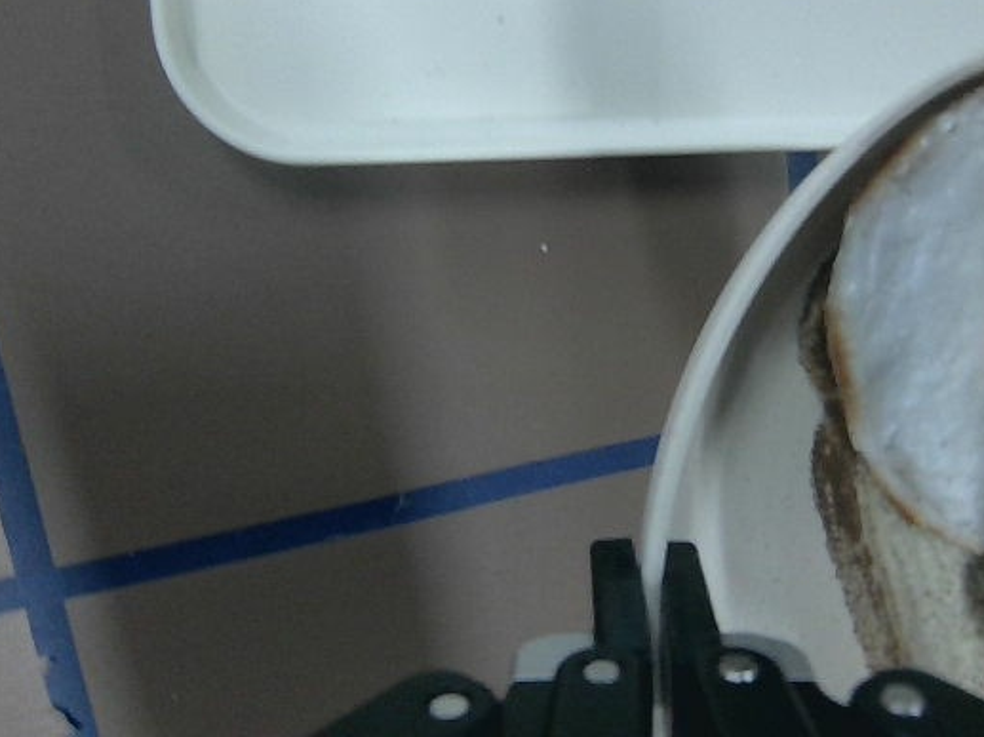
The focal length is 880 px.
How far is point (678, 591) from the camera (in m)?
0.139
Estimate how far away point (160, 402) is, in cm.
24.6
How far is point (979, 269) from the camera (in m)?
0.167
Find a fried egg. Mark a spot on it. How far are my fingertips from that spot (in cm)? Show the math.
Where the fingertips would meet: at (640, 599), depth ≈ 16.0 cm
Fried egg: at (937, 284), depth ≈ 16.8 cm
Ahead = object depth - fingertip depth = 16.8 - 16.0 = 0.8 cm
Right of the fingertips ≈ 5.7 cm
Down from the fingertips ≈ -5.7 cm
Straight-line distance = √(ahead² + right² + down²) = √(0.8² + 5.7² + (-5.7)²) = 8.1 cm
